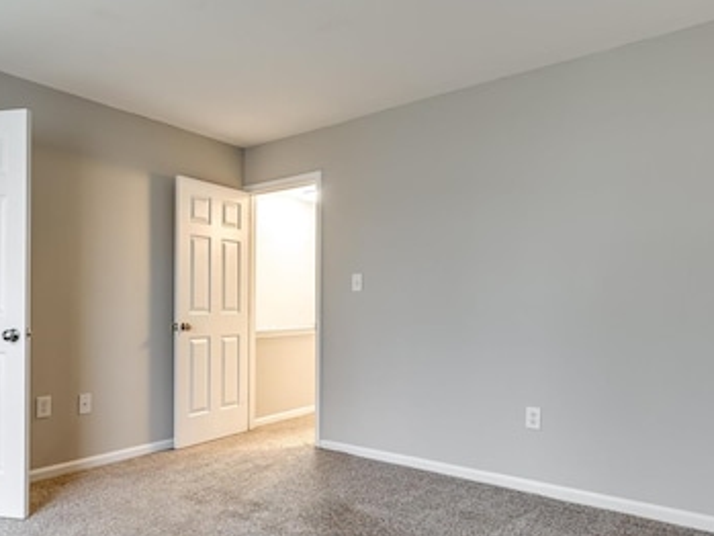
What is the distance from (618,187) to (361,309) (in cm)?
172

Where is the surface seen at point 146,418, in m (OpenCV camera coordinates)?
(-1.50, 1.07, 3.70)

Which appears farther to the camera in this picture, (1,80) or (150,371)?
(150,371)

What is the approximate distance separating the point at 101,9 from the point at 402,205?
2085 mm

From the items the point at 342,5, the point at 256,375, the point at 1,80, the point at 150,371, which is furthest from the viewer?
the point at 256,375

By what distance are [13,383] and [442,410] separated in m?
2.45

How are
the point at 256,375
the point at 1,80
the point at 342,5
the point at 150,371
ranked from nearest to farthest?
the point at 342,5, the point at 1,80, the point at 150,371, the point at 256,375

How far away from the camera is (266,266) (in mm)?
5034

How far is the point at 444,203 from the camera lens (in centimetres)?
359

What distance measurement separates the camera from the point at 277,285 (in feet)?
16.8

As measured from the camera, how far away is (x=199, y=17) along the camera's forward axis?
258 cm

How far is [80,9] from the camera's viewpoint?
246 centimetres

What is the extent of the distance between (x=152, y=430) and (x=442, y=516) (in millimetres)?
2138

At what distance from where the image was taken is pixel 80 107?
3.45 metres

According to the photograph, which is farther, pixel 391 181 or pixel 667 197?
pixel 391 181

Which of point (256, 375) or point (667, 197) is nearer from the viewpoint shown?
point (667, 197)

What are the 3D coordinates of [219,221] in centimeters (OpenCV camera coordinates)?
(-108, -34, 422)

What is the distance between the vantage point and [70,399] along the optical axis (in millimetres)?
3244

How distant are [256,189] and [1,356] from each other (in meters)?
2.43

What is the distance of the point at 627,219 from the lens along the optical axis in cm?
297

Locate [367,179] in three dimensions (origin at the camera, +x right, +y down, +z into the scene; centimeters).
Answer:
(5, -61, 393)

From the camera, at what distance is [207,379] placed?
4.03 meters

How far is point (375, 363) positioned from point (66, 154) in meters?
2.42
